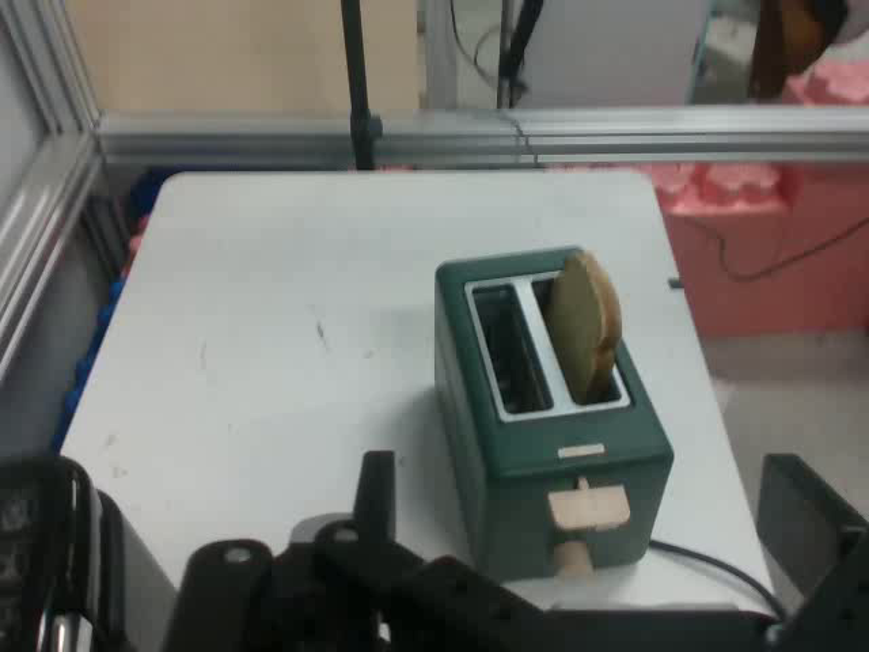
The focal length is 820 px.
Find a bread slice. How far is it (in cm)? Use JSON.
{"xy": [584, 313], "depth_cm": 60.2}
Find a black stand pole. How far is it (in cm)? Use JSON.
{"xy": [367, 128], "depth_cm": 108.0}
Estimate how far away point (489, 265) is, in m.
0.672
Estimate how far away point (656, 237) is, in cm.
93.9
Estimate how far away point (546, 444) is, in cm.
54.2
